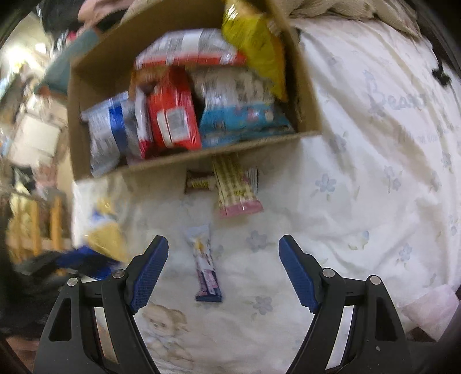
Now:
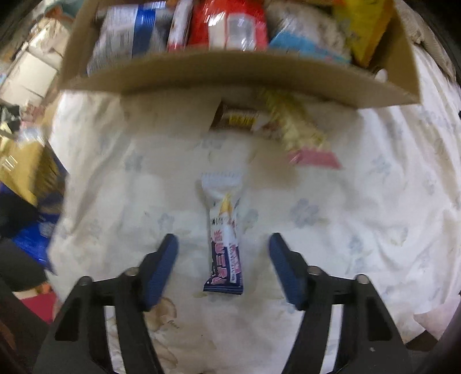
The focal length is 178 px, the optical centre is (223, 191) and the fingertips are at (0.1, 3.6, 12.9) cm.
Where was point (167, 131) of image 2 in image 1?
[159, 197]
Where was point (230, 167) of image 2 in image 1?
[202, 217]
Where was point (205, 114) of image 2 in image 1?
[179, 182]
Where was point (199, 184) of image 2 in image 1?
[183, 233]
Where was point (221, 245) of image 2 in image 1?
[199, 271]
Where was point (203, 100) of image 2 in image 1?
[177, 171]
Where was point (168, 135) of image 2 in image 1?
[160, 200]
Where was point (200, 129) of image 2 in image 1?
[178, 193]
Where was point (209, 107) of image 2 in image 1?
[181, 176]
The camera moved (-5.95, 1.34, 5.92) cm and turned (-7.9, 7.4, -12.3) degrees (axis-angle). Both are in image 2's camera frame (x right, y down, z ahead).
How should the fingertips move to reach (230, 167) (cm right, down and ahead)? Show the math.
Match in image 1: (202, 217)
Lens distortion: small
With the camera's turn undone = (202, 217) rotated by (7.9, -7.4, 12.3) degrees = (176, 185)
Shift in x = 176 − 230 = -54 px
Pixels from centre = 176 − 223 = -47 px
Depth = (focal length × move right − pixels from centre × move ahead) ÷ shift = (178 × (-5.95) − (-47) × 5.92) ÷ (-54) = (-1059.1 − (-278.24)) ÷ (-54) = -780.86 ÷ (-54) = 14.5 cm
Right of the camera = (x − centre x) × depth ÷ focal length = (230 − 223) × 14.5 ÷ 178 = 0.6 cm
Down from the camera = (y − centre y) × depth ÷ focal length = (167 − 191) × 14.5 ÷ 178 = -2.0 cm
Offset = (right, down, depth) − fingertips = (0.6, -2.0, 14.5) − (0.1, 3.6, 12.9) = (0.5, -5.6, 1.6) cm
Between the fingers? no
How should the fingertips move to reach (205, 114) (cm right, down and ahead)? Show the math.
Match in image 1: (179, 182)
Lens distortion: small
With the camera's turn undone = (179, 182) rotated by (7.9, -7.4, 12.3) degrees = (158, 144)
Shift in x = 158 − 205 = -47 px
Pixels from centre = 158 − 223 = -65 px
Depth = (focal length × move right − pixels from centre × move ahead) ÷ shift = (178 × (-5.95) − (-65) × 5.92) ÷ (-47) = (-1059.1 − (-384.8)) ÷ (-47) = -674.3 ÷ (-47) = 14.3 cm
Right of the camera ≈ -1.6 cm
Down from the camera ≈ -6.6 cm
Offset = (right, down, depth) − fingertips = (-1.6, -6.6, 14.3) − (0.1, 3.6, 12.9) = (-1.7, -10.2, 1.4) cm
Between the fingers? no
